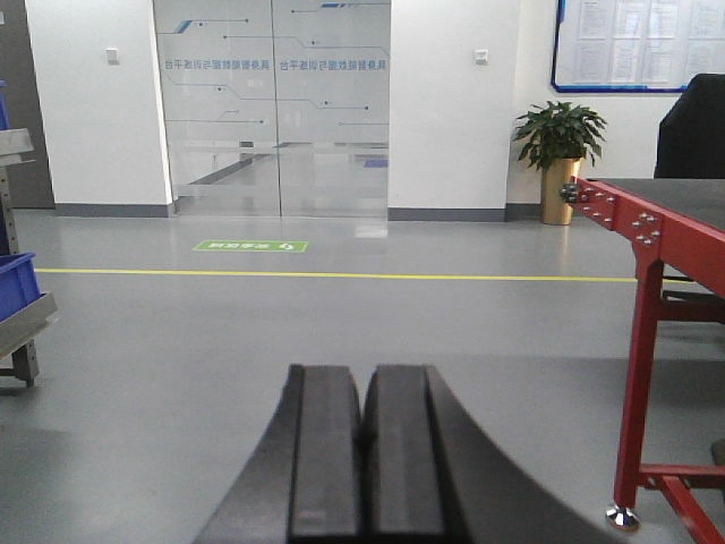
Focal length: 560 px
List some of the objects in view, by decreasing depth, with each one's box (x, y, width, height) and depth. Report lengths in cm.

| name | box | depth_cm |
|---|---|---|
| green potted plant | [513, 101, 93, 123] | 407.8 |
| black office chair | [655, 74, 70, 231] | 243.3 |
| blue plastic bin | [0, 253, 41, 68] | 169.0 |
| metal rack | [0, 129, 58, 257] | 165.1 |

